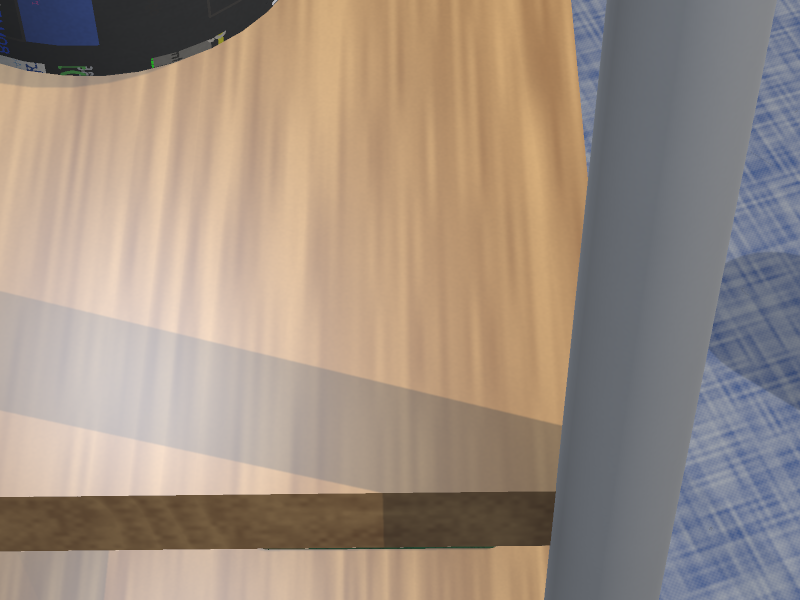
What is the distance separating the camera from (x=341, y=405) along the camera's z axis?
33.4cm

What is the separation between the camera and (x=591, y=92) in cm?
95.5

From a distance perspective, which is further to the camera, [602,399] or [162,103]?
[162,103]

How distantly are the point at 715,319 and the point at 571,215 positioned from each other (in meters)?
0.52

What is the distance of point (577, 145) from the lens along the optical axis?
372 millimetres

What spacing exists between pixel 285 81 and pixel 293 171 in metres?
0.02

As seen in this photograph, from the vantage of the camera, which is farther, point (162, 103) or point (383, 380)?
point (162, 103)

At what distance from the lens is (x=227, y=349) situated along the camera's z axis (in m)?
0.34

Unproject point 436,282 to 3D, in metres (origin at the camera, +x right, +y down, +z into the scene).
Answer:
(0.007, -0.003, 0.351)

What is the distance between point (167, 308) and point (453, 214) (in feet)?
0.19

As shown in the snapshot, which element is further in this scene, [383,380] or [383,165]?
[383,165]

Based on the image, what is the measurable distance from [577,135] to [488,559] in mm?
132

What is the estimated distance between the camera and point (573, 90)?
382 millimetres

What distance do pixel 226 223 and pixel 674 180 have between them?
132mm

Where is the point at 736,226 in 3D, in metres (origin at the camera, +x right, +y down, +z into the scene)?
(0.158, -0.034, 0.899)

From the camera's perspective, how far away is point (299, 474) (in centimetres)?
32.5

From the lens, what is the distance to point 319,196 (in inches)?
14.35

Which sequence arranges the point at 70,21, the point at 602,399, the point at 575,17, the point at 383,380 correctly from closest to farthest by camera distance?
the point at 602,399, the point at 383,380, the point at 70,21, the point at 575,17

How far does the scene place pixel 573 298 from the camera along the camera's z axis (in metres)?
0.35

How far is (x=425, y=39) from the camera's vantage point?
15.39 inches

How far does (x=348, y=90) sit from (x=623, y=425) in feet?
0.39

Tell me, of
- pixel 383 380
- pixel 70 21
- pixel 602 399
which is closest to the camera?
pixel 602 399

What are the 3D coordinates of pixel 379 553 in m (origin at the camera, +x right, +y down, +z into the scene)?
(-0.005, 0.062, 0.466)
